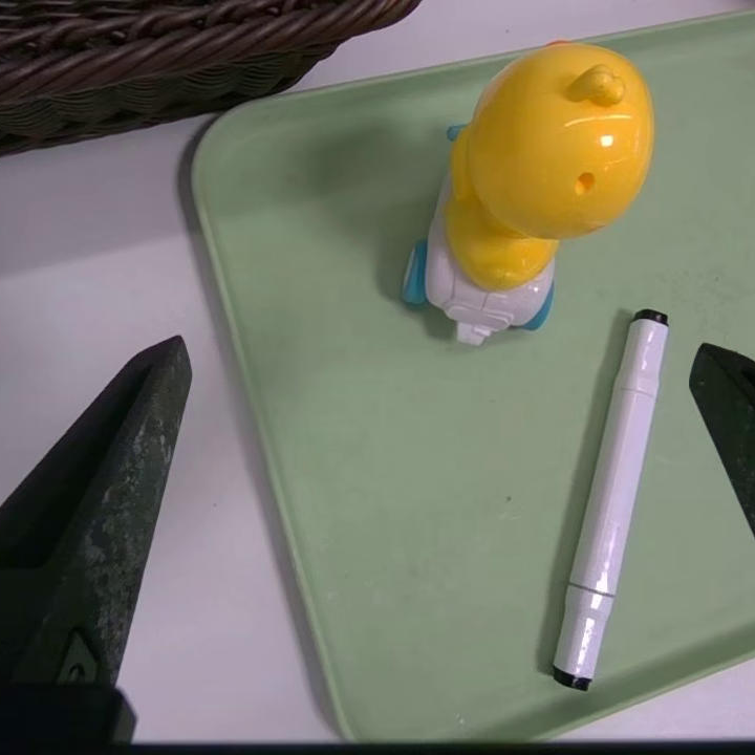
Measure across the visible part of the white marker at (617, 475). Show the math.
True span ≈ 15.2 cm
Edge pixels: (569, 685), (655, 311)
Span in pixels = √((655 − 569)² + (685 − 311)²) = 384 px
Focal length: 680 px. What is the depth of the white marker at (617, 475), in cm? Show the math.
Distance = focal length × true span / span in pixels = 680 × 15.2 / 384 = 26.9 cm
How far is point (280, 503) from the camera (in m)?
0.25
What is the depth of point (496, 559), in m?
0.27
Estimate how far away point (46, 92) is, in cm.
18.2
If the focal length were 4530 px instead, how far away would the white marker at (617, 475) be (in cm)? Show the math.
Distance = focal length × true span / span in pixels = 4530 × 15.2 / 384 = 179.3 cm
